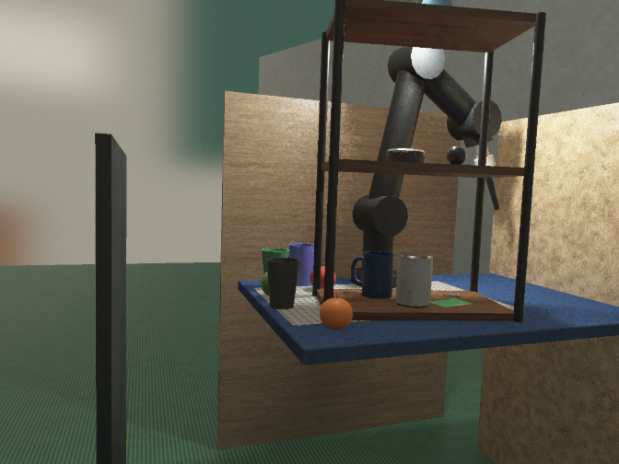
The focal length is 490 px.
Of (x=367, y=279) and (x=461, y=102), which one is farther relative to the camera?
(x=461, y=102)

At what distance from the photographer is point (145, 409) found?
6.315 feet

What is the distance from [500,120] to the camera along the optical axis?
1.42 metres

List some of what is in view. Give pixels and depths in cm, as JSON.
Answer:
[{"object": "card", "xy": [449, 303], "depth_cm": 106.8}, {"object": "can", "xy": [414, 280], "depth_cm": 100.9}, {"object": "ball", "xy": [456, 156], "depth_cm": 98.4}]

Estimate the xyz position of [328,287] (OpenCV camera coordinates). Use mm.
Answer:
(38, 109, 950)

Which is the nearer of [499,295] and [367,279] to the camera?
[367,279]

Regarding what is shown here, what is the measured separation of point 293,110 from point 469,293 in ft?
2.69

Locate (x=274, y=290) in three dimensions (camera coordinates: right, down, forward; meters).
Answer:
(-0.072, 0.124, 1.035)

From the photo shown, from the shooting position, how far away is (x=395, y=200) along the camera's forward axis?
4.233 feet

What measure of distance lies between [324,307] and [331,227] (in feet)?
0.51

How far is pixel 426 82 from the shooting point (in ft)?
4.38

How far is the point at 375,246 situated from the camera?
4.304 feet

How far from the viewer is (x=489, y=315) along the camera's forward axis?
0.99 meters

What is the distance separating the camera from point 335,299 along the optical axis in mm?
906

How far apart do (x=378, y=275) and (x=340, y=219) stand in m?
0.63

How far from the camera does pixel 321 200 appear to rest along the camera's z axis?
115.5cm

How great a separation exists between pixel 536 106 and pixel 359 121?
793 millimetres

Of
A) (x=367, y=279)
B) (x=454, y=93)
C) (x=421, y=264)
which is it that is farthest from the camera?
(x=454, y=93)
